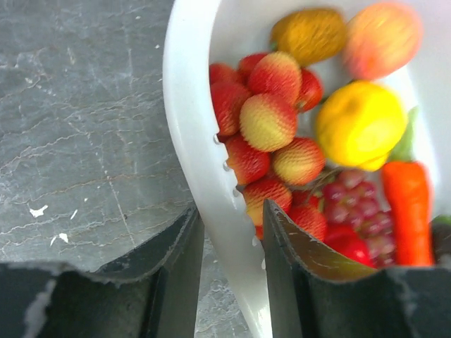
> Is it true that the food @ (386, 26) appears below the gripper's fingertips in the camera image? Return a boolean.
false
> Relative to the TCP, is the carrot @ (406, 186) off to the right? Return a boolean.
true
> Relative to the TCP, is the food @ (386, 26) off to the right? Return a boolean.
true
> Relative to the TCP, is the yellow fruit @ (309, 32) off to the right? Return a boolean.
true
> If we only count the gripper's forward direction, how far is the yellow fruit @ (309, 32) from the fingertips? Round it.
about 15 cm
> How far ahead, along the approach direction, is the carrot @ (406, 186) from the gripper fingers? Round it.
about 8 cm
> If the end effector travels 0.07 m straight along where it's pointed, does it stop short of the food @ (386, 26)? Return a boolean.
true
